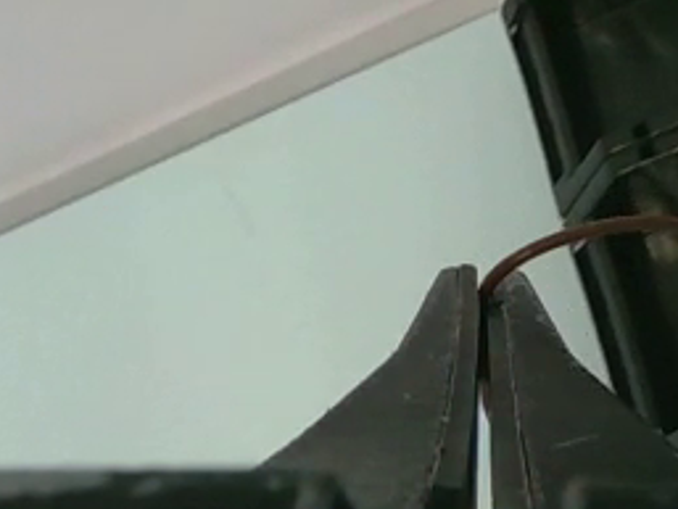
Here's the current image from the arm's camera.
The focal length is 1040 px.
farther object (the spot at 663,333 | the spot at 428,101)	spot at 428,101
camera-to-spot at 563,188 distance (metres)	0.457
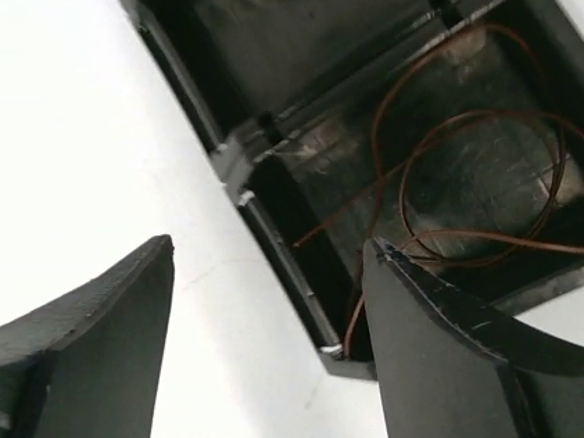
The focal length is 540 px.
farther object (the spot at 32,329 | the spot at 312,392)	spot at 312,392
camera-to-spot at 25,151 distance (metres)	0.392
